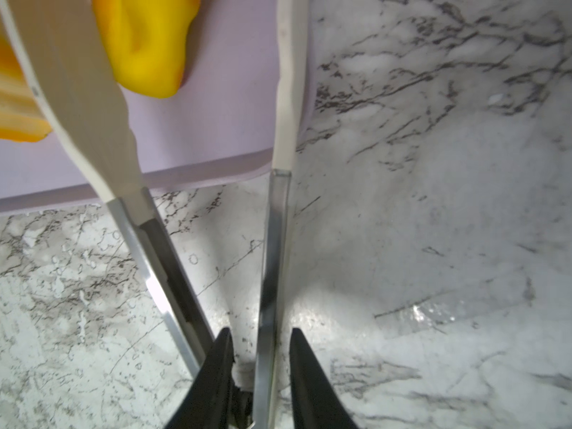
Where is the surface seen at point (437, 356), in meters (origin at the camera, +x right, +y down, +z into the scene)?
(0.065, 0.058, 0.114)

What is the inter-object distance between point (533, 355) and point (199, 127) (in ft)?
0.55

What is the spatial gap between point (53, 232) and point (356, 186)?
0.632 feet

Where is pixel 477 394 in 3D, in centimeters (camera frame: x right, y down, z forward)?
(8.1, 7.2, 11.4)

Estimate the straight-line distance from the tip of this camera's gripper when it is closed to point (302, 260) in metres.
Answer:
0.04

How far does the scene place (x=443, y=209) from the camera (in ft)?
0.34

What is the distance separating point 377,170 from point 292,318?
0.08 m

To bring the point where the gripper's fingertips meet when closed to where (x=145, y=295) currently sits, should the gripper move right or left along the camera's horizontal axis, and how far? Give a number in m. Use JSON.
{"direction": "left", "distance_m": 0.076}

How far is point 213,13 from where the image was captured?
0.338 ft

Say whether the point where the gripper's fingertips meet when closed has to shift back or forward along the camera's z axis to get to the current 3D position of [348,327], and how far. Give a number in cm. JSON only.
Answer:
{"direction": "forward", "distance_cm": 2.4}

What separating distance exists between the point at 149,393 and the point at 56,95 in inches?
6.64

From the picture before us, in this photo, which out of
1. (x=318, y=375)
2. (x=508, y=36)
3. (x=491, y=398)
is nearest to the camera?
(x=318, y=375)

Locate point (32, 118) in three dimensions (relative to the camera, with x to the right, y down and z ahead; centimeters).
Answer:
(-13.6, -4.8, 11.4)

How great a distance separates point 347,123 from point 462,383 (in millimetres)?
116

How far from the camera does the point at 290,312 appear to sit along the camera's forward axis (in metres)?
0.12

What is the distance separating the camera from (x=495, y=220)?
0.10 meters

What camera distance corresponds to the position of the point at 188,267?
131mm

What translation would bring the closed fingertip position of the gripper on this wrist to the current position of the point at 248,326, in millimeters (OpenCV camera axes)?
(-10, 9, 35)

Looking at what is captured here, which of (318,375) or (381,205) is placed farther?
(381,205)

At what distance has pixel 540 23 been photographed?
0.09 metres

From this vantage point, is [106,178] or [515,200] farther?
[515,200]

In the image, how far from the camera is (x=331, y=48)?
0.328 ft

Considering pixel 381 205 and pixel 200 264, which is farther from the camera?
pixel 200 264

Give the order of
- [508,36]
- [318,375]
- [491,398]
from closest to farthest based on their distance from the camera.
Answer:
[318,375], [508,36], [491,398]

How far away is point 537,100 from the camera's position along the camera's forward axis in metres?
0.09

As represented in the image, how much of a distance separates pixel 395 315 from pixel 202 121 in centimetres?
12.4

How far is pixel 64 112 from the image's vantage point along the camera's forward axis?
0.07m
